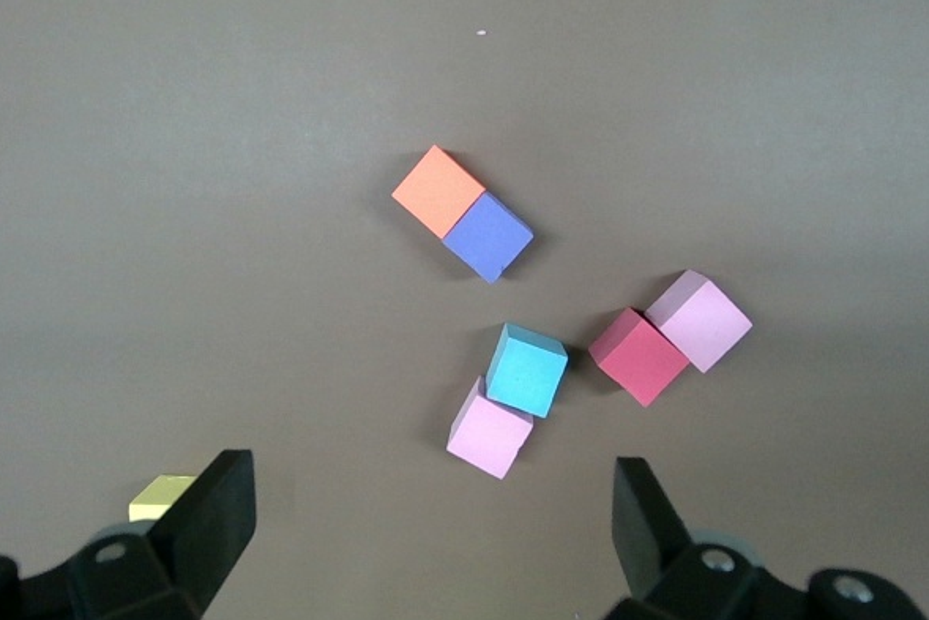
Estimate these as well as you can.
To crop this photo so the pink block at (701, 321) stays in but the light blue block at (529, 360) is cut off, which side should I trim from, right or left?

left

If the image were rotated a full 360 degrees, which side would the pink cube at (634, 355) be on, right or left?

right

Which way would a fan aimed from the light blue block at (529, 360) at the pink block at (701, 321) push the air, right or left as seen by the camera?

right

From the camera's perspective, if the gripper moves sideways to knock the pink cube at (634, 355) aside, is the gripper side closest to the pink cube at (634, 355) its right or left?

right

